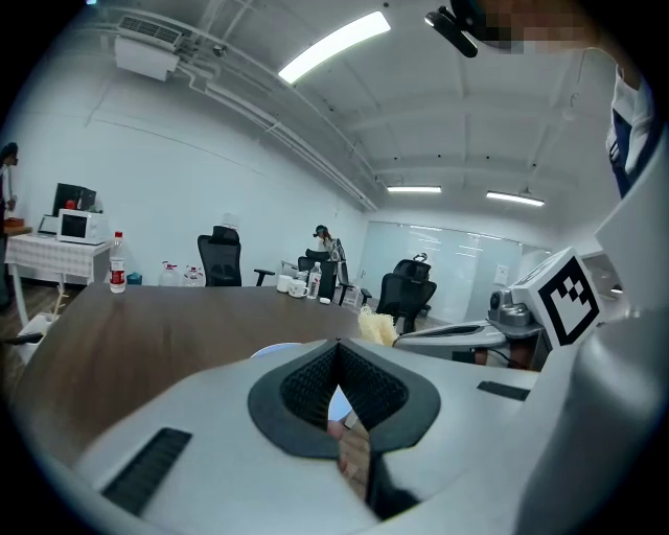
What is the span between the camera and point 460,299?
4.189m

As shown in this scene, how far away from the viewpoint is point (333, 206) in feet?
15.898

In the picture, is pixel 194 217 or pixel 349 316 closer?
pixel 349 316

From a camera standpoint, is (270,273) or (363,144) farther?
(363,144)

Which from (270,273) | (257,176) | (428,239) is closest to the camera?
(270,273)

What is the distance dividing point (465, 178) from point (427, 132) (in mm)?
2293

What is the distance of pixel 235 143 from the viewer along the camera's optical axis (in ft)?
7.364

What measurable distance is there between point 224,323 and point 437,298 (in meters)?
5.529

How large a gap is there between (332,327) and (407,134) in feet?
15.509

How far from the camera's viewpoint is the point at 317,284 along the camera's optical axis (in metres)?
1.039

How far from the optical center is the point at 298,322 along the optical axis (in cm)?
62.5

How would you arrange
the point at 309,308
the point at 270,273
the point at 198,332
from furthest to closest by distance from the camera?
the point at 270,273 > the point at 309,308 > the point at 198,332

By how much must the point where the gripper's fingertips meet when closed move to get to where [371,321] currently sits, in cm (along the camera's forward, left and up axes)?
(5.0, -2.8, -0.6)

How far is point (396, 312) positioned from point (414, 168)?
4476mm

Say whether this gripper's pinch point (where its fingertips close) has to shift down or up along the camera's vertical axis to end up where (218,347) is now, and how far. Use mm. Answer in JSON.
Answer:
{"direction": "down", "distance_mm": 166}

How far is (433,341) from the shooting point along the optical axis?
117 mm

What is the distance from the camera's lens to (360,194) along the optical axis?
506.6cm

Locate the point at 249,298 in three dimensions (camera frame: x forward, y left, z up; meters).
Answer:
(0.735, 0.447, -0.167)

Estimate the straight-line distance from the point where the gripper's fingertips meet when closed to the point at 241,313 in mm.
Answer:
604

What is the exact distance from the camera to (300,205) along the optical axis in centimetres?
379.2

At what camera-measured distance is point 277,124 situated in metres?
2.153

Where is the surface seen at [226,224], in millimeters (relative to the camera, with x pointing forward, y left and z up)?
(2453, 1990, 744)

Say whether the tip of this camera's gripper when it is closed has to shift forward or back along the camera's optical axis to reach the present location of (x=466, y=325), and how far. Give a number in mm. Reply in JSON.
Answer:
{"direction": "forward", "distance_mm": 26}

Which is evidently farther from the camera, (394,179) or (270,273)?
(394,179)

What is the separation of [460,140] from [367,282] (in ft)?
16.608

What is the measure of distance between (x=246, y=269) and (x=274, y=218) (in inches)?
48.72

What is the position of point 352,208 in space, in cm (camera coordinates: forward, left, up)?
(573.4, -57.9, 215.1)
